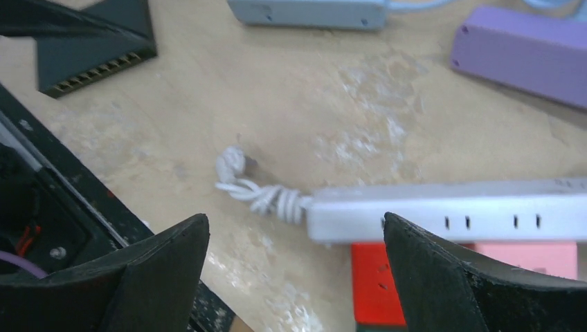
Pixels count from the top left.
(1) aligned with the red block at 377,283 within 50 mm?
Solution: No
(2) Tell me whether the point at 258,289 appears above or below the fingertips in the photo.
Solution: Below
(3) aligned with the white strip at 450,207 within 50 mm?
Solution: No
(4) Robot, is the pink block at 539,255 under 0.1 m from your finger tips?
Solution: No
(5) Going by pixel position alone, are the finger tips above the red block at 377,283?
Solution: Yes
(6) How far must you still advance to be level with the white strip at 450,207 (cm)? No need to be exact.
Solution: 4 cm
